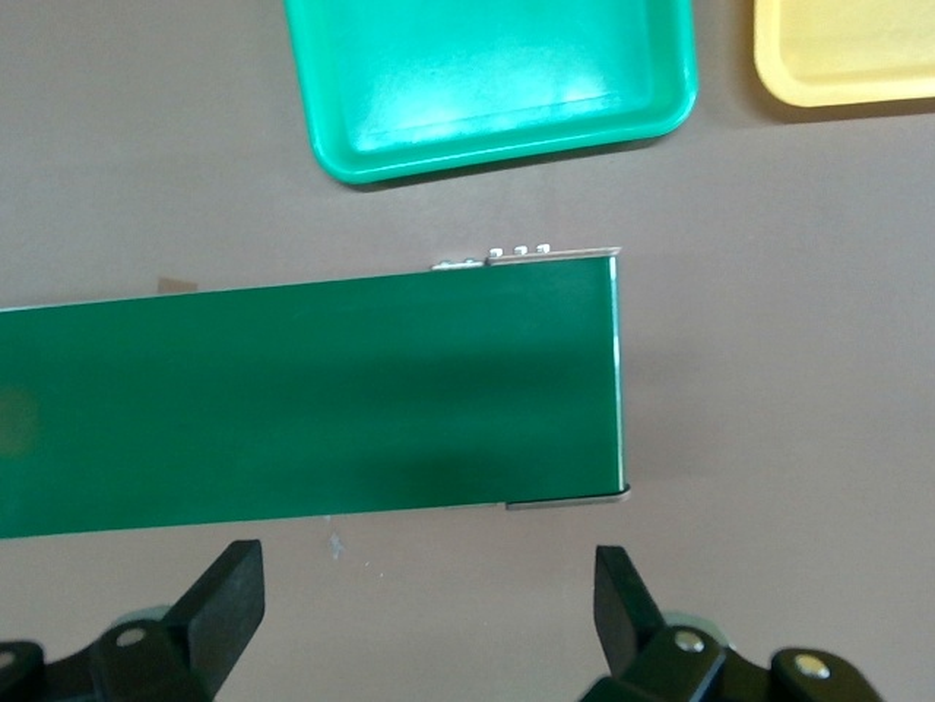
### How much more must the gripper move forward for its fingers to be level with the green tray at [417, 87]? Give it in centimeters. A rough figure will do. Format: JSON
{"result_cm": 25}

### vertical offset of the green tray at [417, 87] from the tool axis in the gripper frame? Give it in centimeters. A rough figure will do. Format: JSON Count up as positive.
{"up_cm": 21}

### Is the target, the green tray at [417, 87], left or right of where the fingers are? Format: JSON
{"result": "left"}

